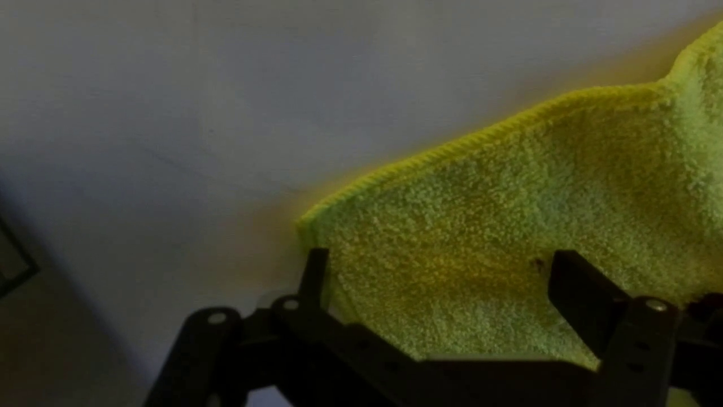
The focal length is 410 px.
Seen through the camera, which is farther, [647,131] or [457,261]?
[457,261]

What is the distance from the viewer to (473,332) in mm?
175

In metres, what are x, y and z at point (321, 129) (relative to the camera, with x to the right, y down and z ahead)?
(-0.015, -0.027, 0.146)

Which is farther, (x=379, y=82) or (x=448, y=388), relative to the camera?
(x=379, y=82)

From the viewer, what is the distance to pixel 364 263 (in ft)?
0.531

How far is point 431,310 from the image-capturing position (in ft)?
0.558

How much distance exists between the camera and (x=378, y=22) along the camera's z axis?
0.134m

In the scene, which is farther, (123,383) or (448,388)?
(123,383)

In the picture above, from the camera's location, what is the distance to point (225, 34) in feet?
0.438

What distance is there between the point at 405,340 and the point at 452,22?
0.124 m

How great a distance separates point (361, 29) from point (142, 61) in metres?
0.073

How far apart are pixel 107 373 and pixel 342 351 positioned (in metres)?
0.149

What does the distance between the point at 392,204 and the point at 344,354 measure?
74 mm

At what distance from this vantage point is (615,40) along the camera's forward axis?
0.451 feet

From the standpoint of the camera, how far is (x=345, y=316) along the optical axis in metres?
0.172

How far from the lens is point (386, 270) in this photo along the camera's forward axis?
16.3 centimetres

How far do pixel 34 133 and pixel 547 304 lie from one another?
0.201 m

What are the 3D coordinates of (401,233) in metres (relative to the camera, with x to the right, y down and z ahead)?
(0.015, 0.011, 0.157)

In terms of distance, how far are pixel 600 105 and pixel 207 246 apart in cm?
14.9

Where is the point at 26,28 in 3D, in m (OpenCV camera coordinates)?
(-0.106, -0.056, 0.131)

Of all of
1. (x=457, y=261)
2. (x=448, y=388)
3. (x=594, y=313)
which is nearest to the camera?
(x=448, y=388)

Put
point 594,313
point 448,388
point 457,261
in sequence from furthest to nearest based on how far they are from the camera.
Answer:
point 457,261 > point 594,313 > point 448,388

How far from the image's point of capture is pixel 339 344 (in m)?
0.092
